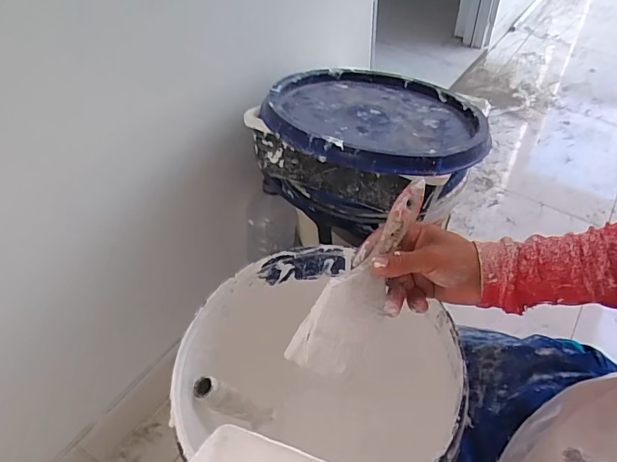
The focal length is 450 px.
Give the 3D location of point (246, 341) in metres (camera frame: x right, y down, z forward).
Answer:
(-0.080, 0.147, 0.625)

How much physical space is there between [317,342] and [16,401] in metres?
0.64

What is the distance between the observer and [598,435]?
0.33m

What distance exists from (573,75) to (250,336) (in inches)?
58.53

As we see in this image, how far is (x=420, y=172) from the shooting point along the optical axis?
0.50 meters

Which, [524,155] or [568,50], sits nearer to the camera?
[524,155]

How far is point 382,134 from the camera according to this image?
576 mm

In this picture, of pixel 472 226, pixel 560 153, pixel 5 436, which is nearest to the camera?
pixel 5 436

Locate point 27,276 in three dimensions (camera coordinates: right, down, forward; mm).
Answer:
(-452, 74, 806)

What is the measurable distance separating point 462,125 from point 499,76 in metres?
1.10

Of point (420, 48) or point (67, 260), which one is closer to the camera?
point (67, 260)

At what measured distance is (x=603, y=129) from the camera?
1279 mm

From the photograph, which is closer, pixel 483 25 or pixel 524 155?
pixel 524 155

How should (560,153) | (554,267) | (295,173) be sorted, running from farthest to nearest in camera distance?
(560,153)
(295,173)
(554,267)

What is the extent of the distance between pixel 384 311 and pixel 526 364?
0.24 m

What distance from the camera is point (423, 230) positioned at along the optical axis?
44.3 centimetres

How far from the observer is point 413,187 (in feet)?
1.40

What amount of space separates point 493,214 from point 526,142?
0.34 m

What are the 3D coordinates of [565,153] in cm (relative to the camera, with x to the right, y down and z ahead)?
(75.5, -22.7, 123.0)

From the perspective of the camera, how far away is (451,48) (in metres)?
1.55

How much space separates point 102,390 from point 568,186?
1.17m

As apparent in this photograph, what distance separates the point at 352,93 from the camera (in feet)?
2.22

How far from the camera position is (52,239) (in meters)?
0.80
